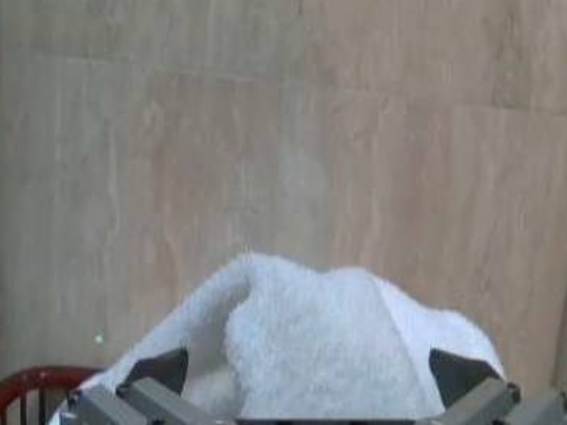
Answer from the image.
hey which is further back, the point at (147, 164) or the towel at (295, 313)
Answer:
The point at (147, 164)
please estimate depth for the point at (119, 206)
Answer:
About 42.1 centimetres
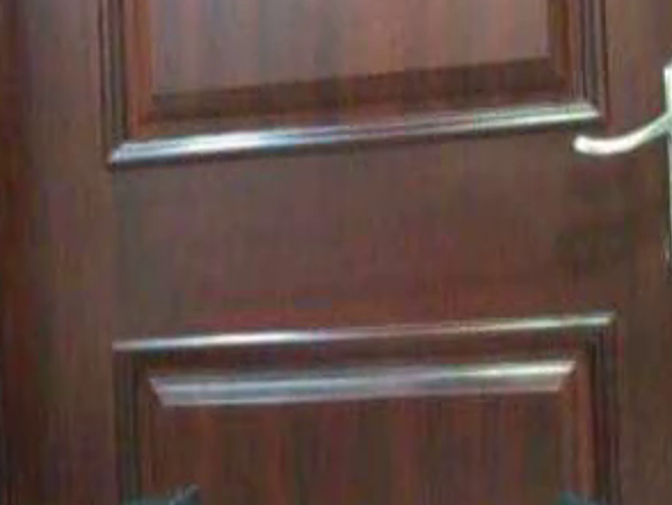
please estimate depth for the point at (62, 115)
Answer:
About 69.3 centimetres
